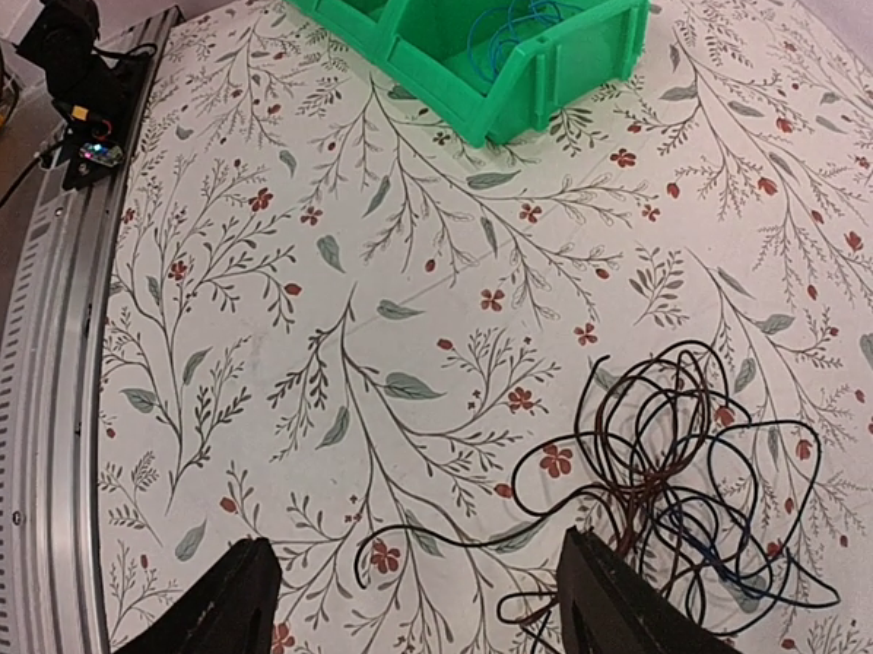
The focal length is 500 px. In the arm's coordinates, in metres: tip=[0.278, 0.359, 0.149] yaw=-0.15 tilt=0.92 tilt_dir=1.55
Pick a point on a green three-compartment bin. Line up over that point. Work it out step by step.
Green three-compartment bin: at (408, 15)
Where the gripper would land: (465, 547)
Offset right in the picture ≈ -0.007 m
Offset up in the picture ≈ 0.329 m
Picture right, in the arm's axes = (cos(yaw), sin(yaw)) = (cos(-0.15), sin(-0.15)) = (0.989, -0.149)
Picture up, in the arm's axes = (-sin(yaw), cos(yaw)) = (0.149, 0.989)
Move = offset right * picture right + offset up * picture up = -0.007 * (0.989, -0.149) + 0.329 * (0.149, 0.989) = (0.042, 0.326) m
New position = tip + move = (0.278, 0.359) + (0.042, 0.326) = (0.320, 0.685) m
Distance to move = sqrt(0.042^2 + 0.326^2) = 0.329 m
Lined up already (within 0.02 m)? 0.329 >= 0.02, so no
